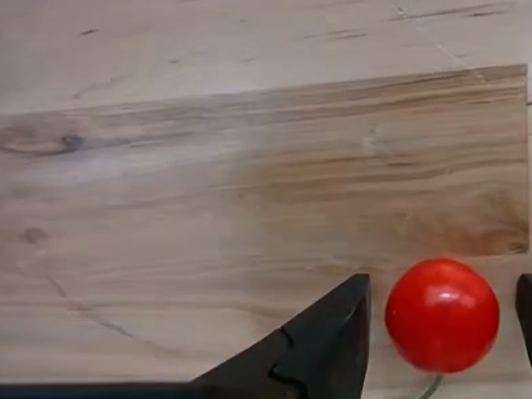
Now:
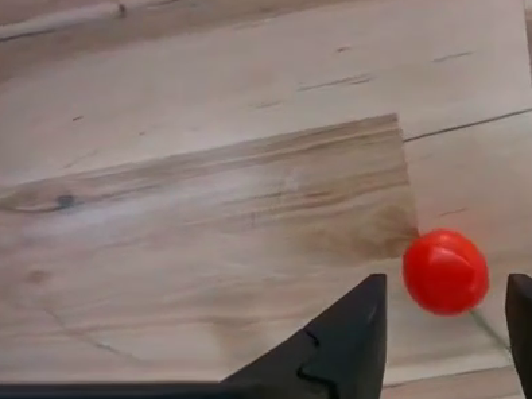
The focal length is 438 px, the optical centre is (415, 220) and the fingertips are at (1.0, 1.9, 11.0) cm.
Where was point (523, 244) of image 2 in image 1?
out of view
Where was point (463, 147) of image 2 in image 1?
out of view
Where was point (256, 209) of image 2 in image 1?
[319, 177]
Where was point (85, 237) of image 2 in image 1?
[95, 192]
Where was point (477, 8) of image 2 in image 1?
out of view
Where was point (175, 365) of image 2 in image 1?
[201, 357]
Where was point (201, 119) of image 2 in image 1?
[255, 47]
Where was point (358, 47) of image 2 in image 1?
out of view
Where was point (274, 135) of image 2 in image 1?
[353, 79]
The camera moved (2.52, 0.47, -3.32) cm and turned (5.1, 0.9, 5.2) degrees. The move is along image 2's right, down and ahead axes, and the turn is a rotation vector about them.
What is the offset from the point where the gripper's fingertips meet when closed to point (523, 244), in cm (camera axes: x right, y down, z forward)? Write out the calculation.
In image 1: out of view, so can't triangulate
Depth ≈ 14.1 cm
Right of the camera = (x - centre x) * depth / focal length = (523 - 415) * 14.1 / 438 = 3.5 cm
Down from the camera = (y - centre y) * depth / focal length = (244 - 220) * 14.1 / 438 = 0.8 cm
From the fingertips = (right, down, depth) - fingertips = (3.5, 0.8, 14.1) - (1.0, 1.9, 11.0) = (2.5, -1.1, 3.1) cm
Between the fingers? no
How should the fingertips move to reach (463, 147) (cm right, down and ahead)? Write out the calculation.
In image 1: out of view, so can't triangulate
Depth ≈ 13.4 cm
Right of the camera = (x - centre x) * depth / focal length = (463 - 415) * 13.4 / 438 = 1.5 cm
Down from the camera = (y - centre y) * depth / focal length = (147 - 220) * 13.4 / 438 = -2.2 cm
From the fingertips = (right, down, depth) - fingertips = (1.5, -2.2, 13.4) - (1.0, 1.9, 11.0) = (0.5, -4.1, 2.4) cm
Between the fingers? no
